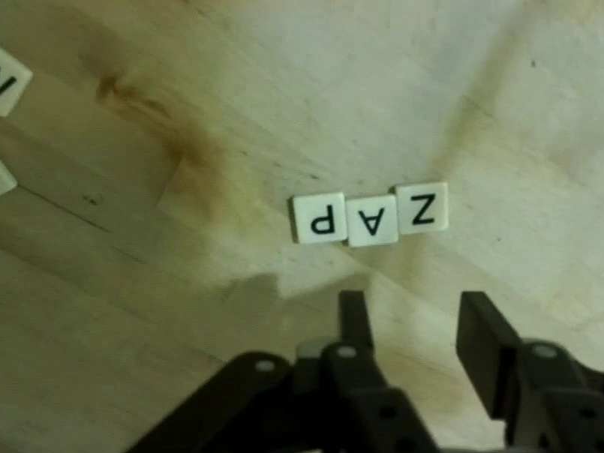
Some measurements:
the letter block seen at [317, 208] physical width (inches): 0.7
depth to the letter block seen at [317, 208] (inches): 8.0
